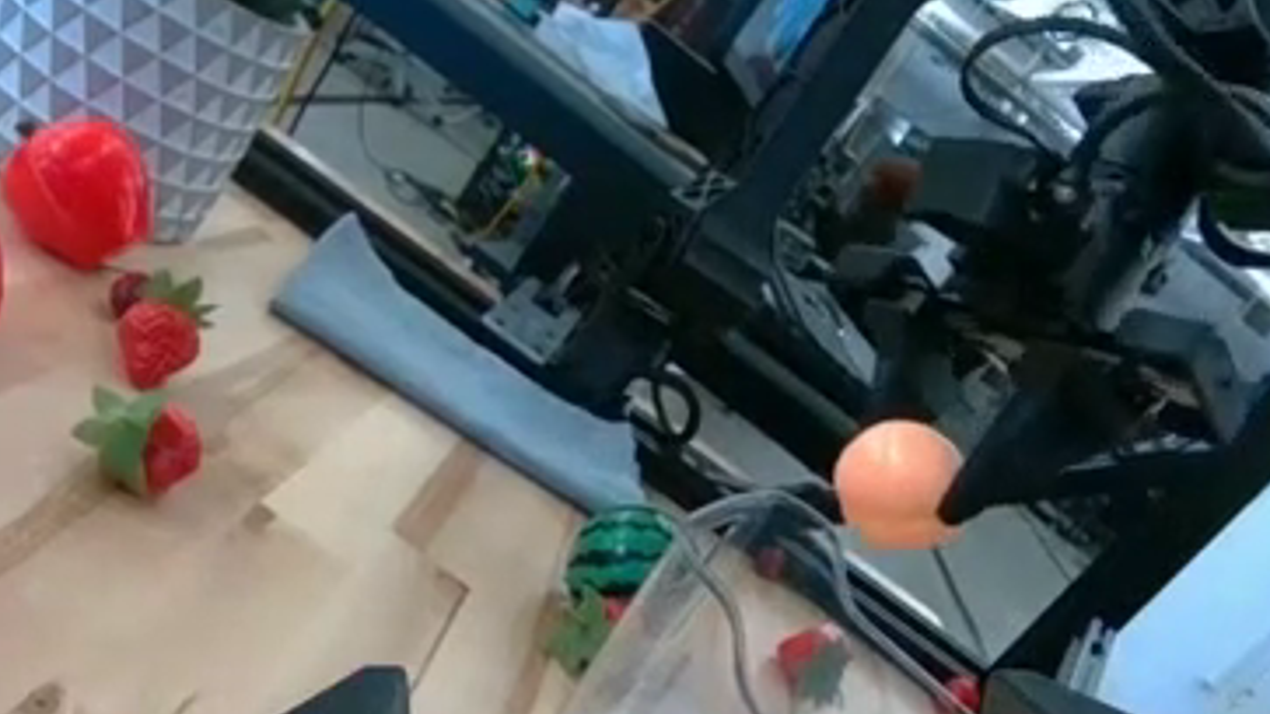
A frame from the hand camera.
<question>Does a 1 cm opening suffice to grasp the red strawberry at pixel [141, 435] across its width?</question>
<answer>no</answer>
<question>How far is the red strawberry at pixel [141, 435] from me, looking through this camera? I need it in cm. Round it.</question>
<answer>approx. 33 cm</answer>
